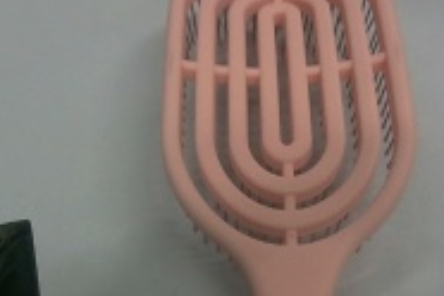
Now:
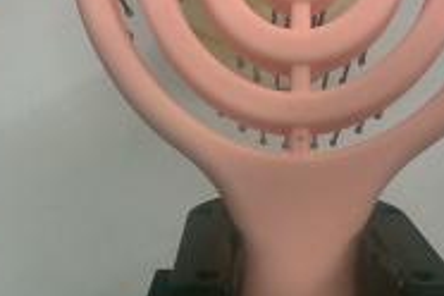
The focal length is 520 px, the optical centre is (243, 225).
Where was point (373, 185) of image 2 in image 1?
moved
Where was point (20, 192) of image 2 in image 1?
out of view
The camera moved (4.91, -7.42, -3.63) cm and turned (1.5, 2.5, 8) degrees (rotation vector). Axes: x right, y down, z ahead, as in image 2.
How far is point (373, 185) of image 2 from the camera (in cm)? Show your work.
In image 1: it moved, so can't triangulate
Depth by eye: about 7.9 cm
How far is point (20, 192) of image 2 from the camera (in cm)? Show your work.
In image 1: out of view, so can't triangulate
Depth by eye: about 25.7 cm
